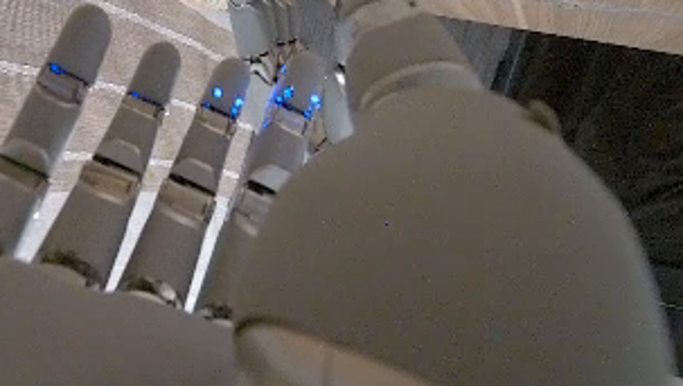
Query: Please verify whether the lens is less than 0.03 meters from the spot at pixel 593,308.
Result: No
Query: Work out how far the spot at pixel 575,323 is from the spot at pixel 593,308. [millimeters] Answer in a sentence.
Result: The estimated distance from the spot at pixel 593,308 to the spot at pixel 575,323 is 3 millimeters.
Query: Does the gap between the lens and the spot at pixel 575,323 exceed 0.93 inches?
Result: Yes
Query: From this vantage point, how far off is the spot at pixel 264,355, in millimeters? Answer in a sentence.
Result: In camera coordinates, the spot at pixel 264,355 has a depth of 55 millimeters.
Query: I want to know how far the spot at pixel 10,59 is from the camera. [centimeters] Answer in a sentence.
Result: Looking through the camera, the spot at pixel 10,59 is about 55.1 centimeters away.
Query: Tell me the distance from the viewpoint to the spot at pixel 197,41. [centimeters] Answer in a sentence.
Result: The spot at pixel 197,41 lies at roughly 87.8 centimeters from the camera.
